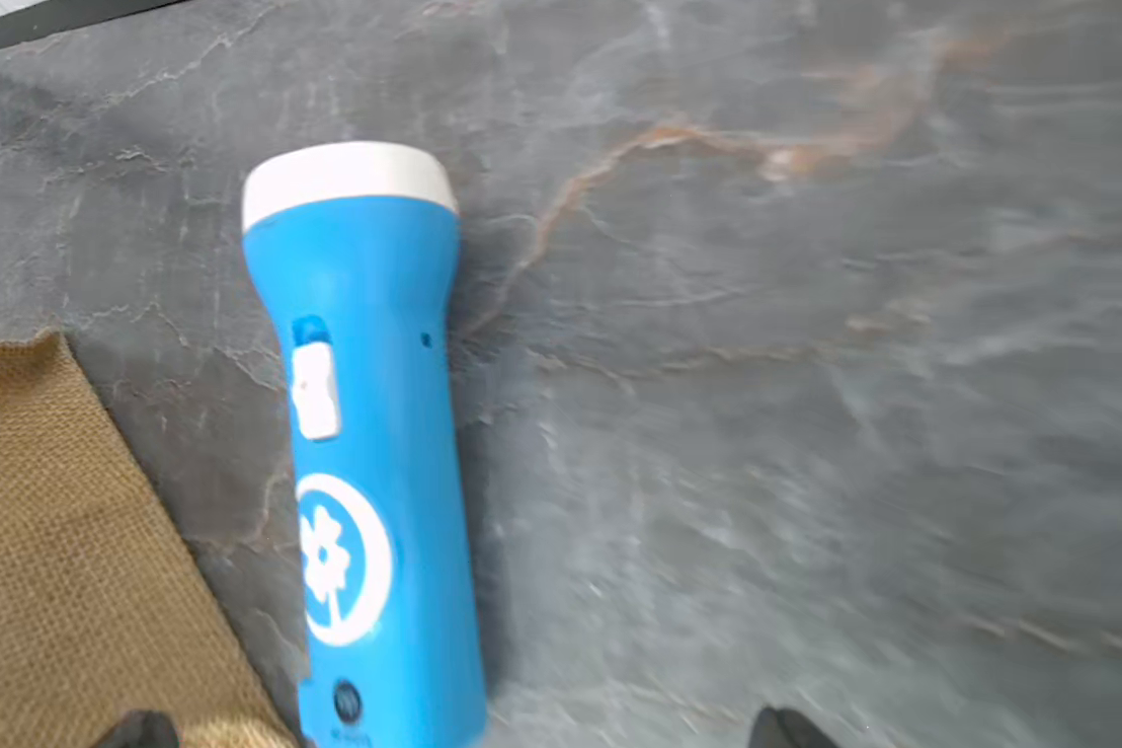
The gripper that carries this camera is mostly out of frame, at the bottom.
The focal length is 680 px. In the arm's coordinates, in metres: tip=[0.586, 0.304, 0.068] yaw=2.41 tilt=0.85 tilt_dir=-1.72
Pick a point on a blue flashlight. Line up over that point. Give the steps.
Blue flashlight: at (346, 211)
Where the gripper would land: (603, 678)
Offset right in the image: about -0.034 m
Offset up in the image: about 0.084 m
Image right, in the arm's axes = (cos(yaw), sin(yaw)) = (cos(2.41), sin(2.41)) = (-0.744, 0.668)
Image up, in the arm's axes = (-sin(yaw), cos(yaw)) = (-0.668, -0.744)
Move = offset right * image right + offset up * image up = -0.034 * (-0.744, 0.668) + 0.084 * (-0.668, -0.744) = (-0.031, -0.085) m
Goal = tip + move = (0.586, 0.304) + (-0.031, -0.085) = (0.555, 0.219) m
Distance to move = sqrt((-0.031)^2 + (-0.085)^2) = 0.090 m
Lined up to begin with (within 0.02 m)? 0.090 >= 0.02, so no
